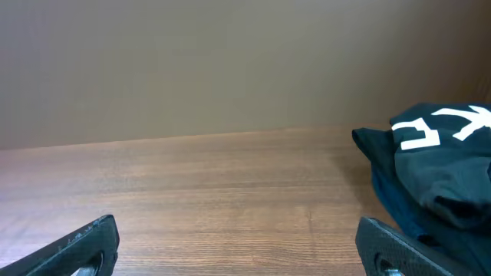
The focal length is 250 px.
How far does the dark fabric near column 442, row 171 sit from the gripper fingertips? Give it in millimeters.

275 mm

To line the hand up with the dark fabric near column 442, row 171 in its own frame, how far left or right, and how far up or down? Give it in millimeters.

right by 214 mm, down by 73 mm

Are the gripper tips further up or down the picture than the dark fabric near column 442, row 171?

down

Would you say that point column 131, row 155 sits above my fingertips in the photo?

yes

